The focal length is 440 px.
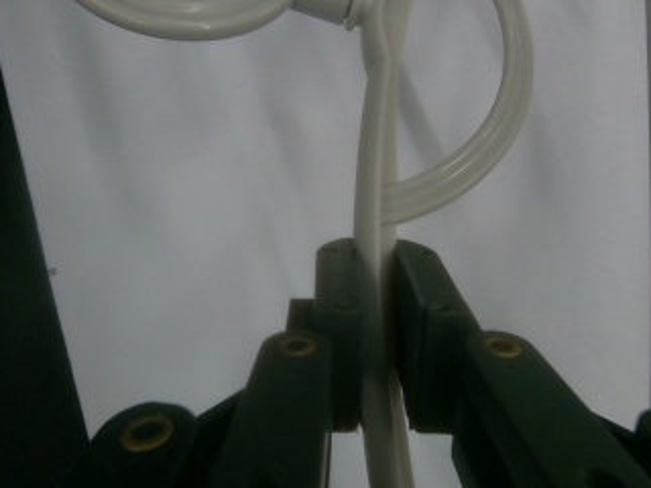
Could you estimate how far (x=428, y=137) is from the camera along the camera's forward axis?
194 mm

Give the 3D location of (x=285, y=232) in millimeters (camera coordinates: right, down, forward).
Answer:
(-16, -5, 183)

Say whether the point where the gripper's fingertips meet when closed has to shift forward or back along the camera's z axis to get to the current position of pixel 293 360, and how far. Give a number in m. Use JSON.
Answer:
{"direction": "back", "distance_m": 0.050}

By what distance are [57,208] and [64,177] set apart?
0.52 inches

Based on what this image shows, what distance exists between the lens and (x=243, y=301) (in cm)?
17.7

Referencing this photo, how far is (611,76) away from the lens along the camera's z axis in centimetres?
20.4

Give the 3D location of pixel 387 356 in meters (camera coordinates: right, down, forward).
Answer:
(0.012, 0.021, 0.082)

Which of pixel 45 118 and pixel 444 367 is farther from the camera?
pixel 45 118

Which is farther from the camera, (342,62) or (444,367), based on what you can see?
(342,62)

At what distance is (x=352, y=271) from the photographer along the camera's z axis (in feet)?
0.267

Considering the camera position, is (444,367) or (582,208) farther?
(582,208)

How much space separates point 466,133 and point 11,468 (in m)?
0.274

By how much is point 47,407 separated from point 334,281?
221 mm

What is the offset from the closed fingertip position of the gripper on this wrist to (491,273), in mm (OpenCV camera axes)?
(59, 6, 71)

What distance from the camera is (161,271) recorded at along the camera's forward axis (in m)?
0.178

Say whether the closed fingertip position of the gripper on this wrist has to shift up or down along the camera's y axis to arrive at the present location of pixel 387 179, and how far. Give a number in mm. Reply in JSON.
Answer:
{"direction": "up", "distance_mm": 20}

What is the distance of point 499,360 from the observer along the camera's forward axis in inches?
2.41

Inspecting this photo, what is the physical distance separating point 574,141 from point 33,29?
24.6cm

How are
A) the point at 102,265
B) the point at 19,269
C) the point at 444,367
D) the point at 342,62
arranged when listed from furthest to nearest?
the point at 19,269
the point at 342,62
the point at 102,265
the point at 444,367

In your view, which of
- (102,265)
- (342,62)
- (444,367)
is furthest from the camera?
(342,62)

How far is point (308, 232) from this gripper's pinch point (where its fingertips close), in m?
0.074

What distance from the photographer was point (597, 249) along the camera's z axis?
187mm

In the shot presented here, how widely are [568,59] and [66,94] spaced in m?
0.227

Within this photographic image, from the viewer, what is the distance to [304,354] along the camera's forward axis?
0.208 feet

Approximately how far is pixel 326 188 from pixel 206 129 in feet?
0.189

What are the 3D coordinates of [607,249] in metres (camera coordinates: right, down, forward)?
(0.121, 0.002, 0.187)

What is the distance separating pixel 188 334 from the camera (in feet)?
0.570
